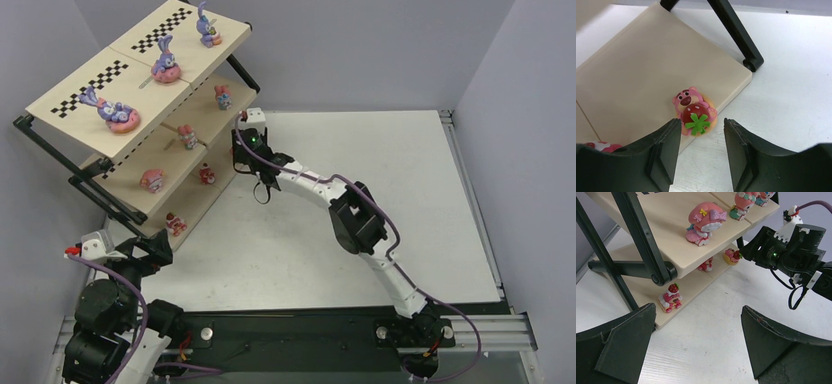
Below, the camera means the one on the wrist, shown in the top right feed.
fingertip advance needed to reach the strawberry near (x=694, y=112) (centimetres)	1
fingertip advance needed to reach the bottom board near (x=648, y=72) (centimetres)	11
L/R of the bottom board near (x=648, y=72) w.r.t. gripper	left
